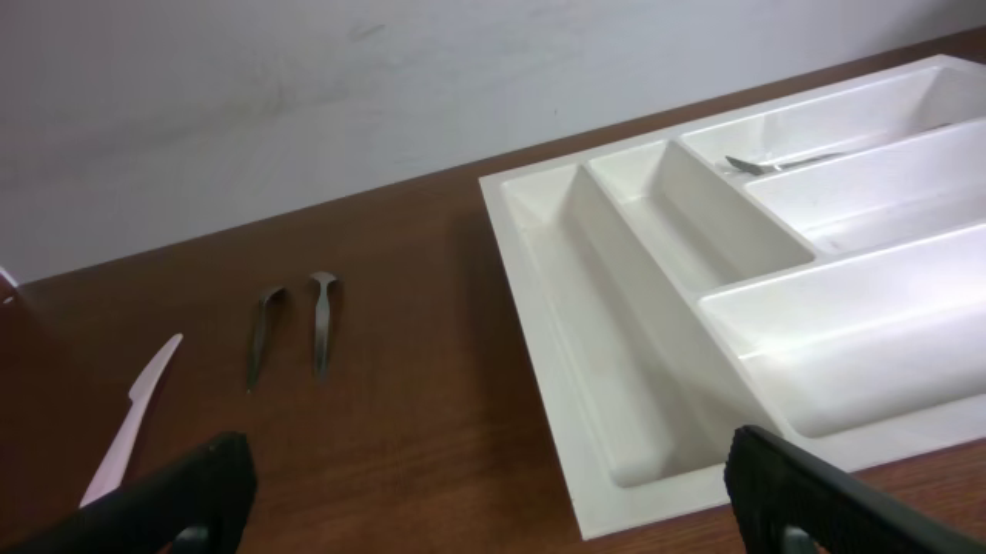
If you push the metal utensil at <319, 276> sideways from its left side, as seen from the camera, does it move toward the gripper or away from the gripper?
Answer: toward the gripper
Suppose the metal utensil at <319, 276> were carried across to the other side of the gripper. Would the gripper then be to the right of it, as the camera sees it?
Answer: no
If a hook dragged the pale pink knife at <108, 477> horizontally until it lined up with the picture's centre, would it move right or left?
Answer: right
